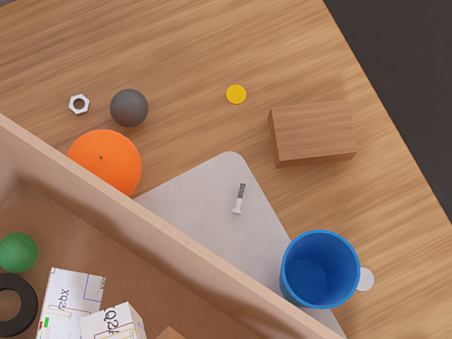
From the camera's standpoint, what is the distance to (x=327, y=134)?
89.2 cm

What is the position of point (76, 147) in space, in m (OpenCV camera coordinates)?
(-0.143, -0.021, 0.838)

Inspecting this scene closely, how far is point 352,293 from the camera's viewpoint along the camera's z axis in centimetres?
79.0

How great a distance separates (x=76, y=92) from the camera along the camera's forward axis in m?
0.91

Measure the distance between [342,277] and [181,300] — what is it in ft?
0.52

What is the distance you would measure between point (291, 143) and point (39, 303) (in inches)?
11.63

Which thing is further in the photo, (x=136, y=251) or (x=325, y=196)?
(x=325, y=196)

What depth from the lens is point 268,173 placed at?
90.9cm

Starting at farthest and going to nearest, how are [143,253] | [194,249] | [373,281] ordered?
[373,281] > [143,253] > [194,249]

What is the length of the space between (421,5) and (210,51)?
913 mm

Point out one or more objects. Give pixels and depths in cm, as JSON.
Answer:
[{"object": "coin", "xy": [365, 280], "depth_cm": 88.6}]

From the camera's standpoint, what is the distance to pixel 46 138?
0.90 meters

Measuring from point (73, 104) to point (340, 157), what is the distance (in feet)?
0.93

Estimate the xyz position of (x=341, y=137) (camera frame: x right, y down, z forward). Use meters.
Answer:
(0.118, -0.033, 0.892)

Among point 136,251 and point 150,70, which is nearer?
point 136,251

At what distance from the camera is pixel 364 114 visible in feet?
3.06

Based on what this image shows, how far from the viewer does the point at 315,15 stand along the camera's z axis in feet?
3.15

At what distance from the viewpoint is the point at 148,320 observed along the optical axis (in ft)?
2.81
